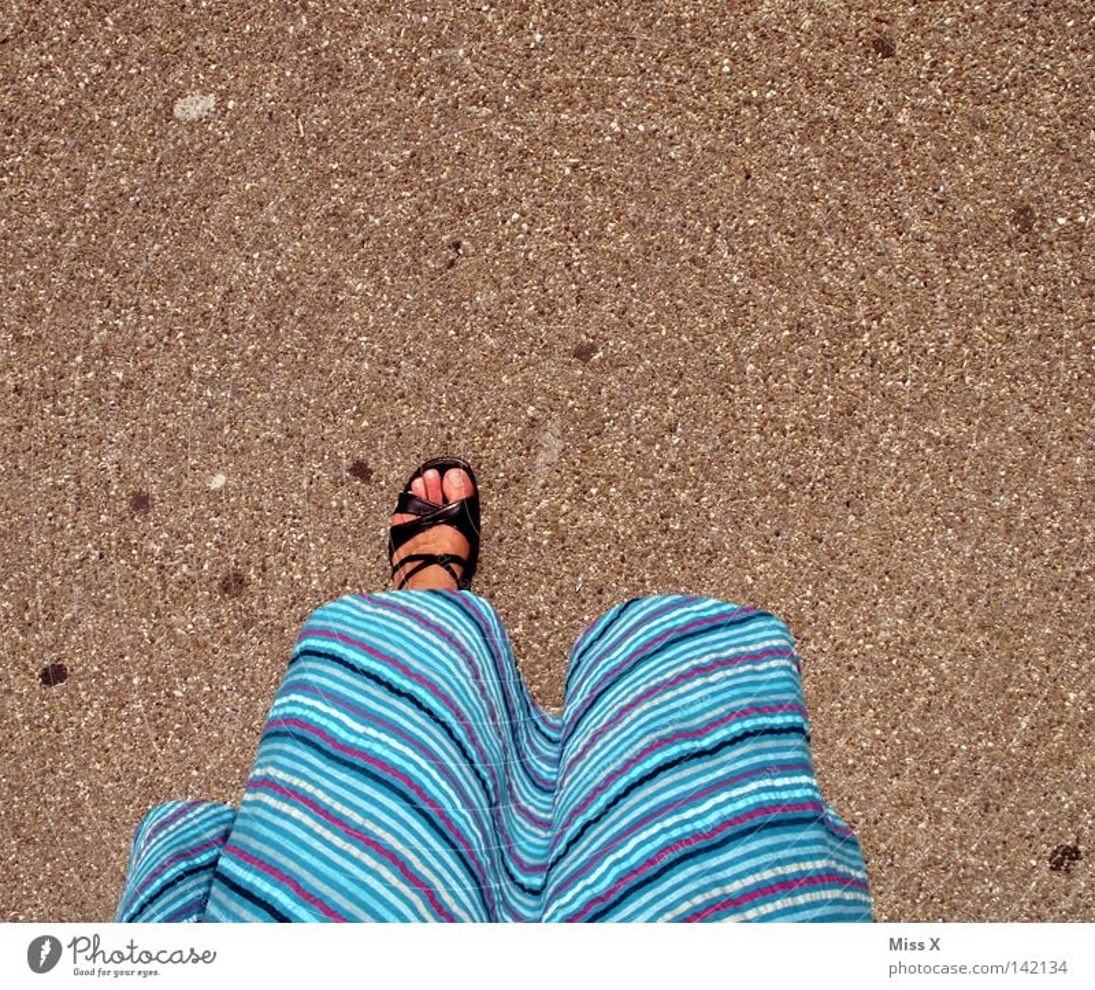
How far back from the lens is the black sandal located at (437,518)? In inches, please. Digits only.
44.7
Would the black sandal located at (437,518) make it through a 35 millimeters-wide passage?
no
